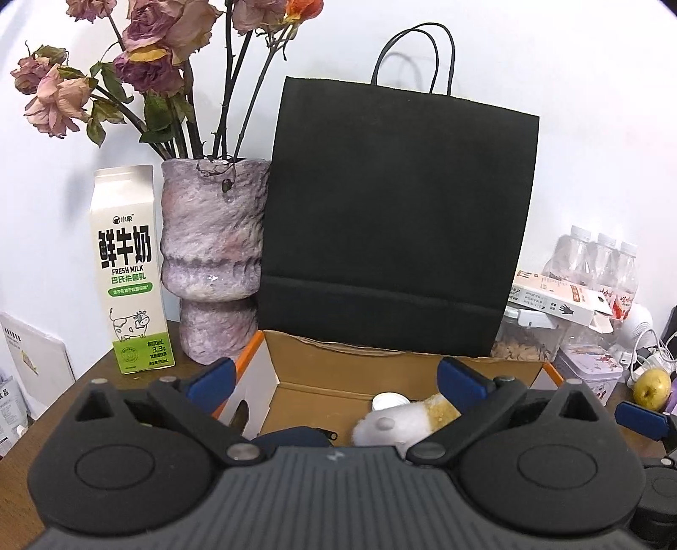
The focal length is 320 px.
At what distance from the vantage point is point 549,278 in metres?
0.346

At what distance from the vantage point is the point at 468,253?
0.911 feet

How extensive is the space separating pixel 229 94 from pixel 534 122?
10.84 inches

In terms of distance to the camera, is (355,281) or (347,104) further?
(355,281)

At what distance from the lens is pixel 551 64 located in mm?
286

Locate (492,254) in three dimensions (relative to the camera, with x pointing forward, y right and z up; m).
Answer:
(0.273, 0.147, 0.026)

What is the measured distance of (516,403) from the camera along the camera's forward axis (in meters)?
0.078

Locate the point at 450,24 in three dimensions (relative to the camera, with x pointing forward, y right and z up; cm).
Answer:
(28.9, 14.8, 33.5)

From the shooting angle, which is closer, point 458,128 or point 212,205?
point 458,128

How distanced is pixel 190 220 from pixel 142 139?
0.338 feet

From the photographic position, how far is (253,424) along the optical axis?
255 mm

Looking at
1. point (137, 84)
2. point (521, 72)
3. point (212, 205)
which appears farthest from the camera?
point (521, 72)

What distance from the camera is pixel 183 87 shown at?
8.19 inches

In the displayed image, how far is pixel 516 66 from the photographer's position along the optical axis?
29.8 centimetres

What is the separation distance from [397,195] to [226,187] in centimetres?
15.5

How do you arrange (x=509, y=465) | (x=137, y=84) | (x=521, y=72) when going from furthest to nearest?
(x=521, y=72) > (x=137, y=84) > (x=509, y=465)

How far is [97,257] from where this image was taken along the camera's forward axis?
9.84 inches

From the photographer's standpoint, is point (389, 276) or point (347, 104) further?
point (389, 276)

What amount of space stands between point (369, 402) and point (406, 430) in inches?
3.76

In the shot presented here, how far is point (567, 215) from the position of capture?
359 mm

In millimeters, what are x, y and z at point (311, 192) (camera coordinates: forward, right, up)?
(279, -23, 82)

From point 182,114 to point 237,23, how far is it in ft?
0.363

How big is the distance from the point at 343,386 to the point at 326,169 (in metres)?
0.221
